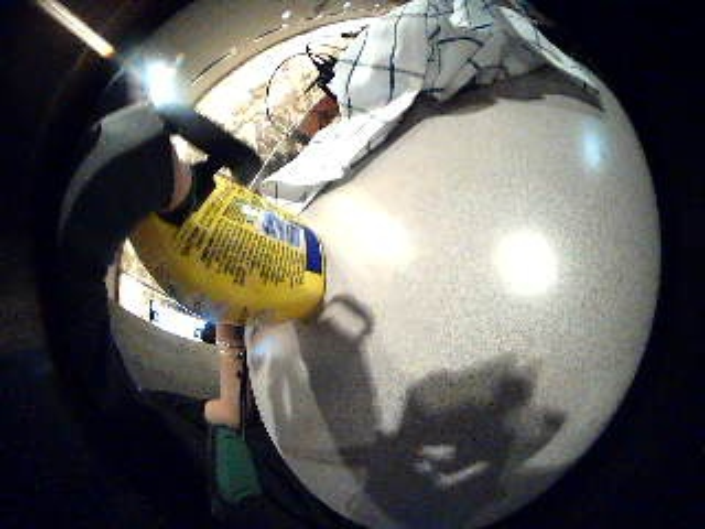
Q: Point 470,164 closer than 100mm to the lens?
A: yes
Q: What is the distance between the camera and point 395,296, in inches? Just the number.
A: 2.8
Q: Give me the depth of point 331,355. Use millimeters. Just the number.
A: 83
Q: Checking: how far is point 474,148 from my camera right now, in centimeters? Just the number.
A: 6.8
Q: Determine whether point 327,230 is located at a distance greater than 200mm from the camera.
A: no
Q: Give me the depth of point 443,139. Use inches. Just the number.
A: 3.4
